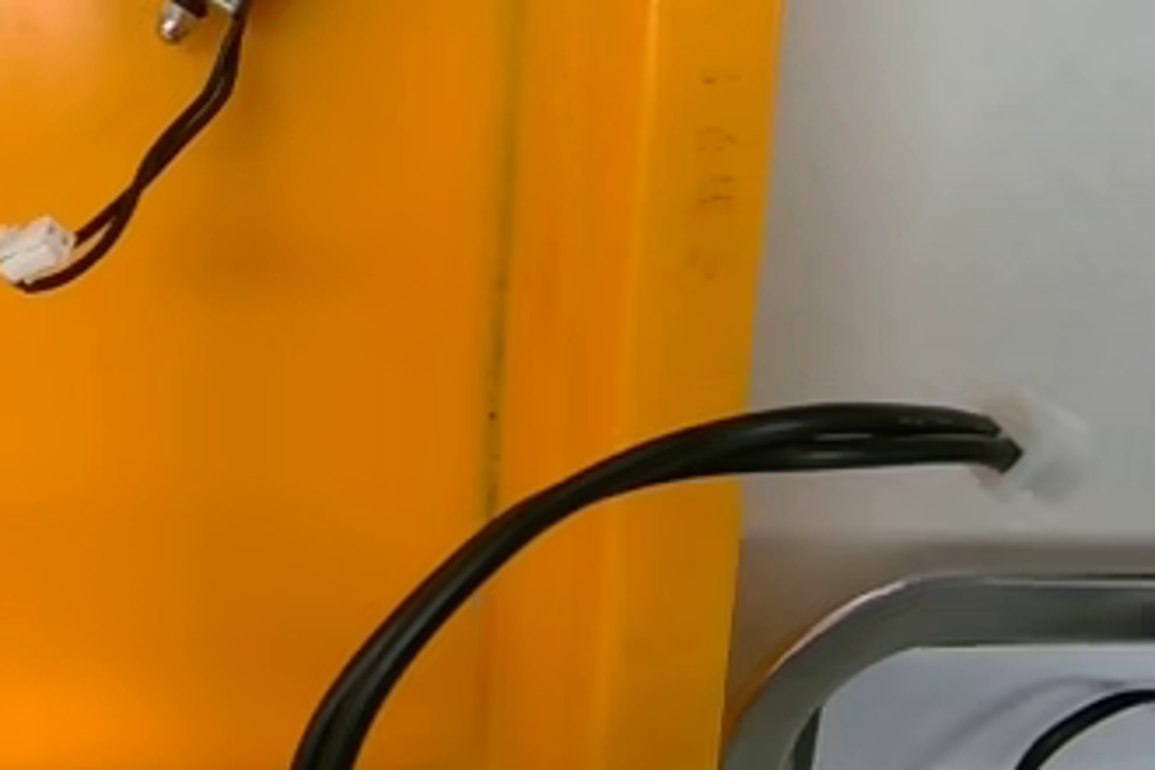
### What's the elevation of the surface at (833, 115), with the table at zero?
0.0 cm.

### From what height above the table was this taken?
22.3 cm.

